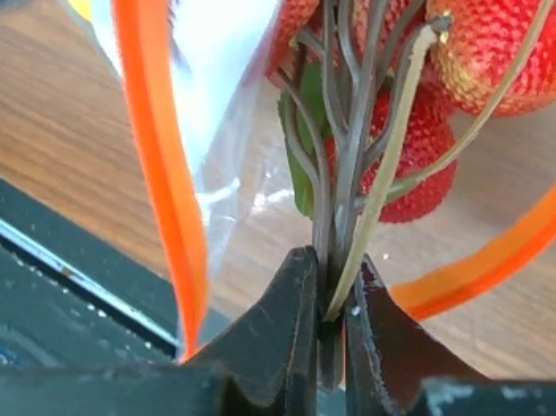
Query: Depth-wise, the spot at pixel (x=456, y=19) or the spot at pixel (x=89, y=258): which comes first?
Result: The spot at pixel (x=456, y=19)
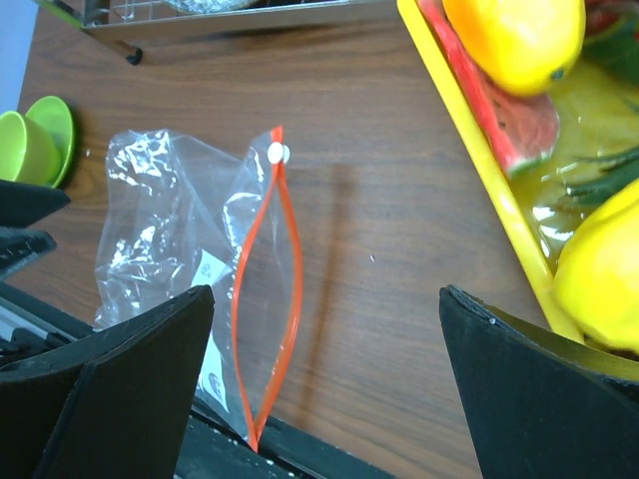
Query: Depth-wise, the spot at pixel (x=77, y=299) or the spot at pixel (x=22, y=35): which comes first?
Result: The spot at pixel (x=77, y=299)
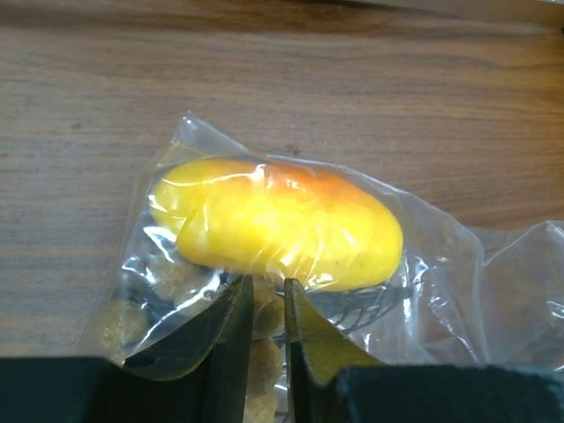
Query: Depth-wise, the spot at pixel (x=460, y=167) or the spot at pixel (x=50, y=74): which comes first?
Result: The spot at pixel (x=50, y=74)
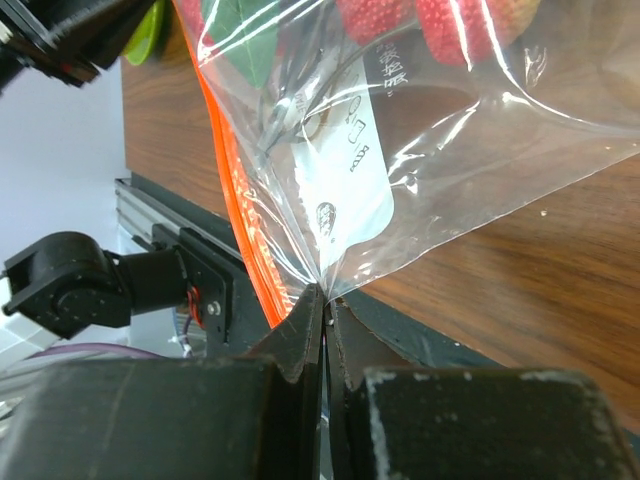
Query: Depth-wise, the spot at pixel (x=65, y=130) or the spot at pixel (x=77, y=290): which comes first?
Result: The spot at pixel (x=77, y=290)
